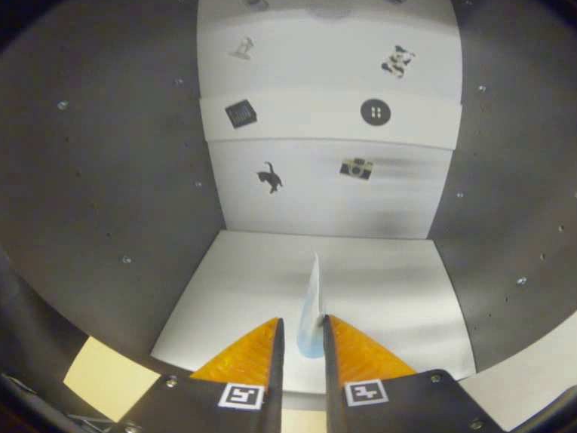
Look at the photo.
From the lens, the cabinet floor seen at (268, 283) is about 28.6 cm away.
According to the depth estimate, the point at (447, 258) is 27.8 cm from the camera.
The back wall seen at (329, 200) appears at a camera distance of 35.9 cm.
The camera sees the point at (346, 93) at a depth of 26.9 cm.
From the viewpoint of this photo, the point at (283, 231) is 40.2 cm away.
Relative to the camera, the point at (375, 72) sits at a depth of 24.4 cm.
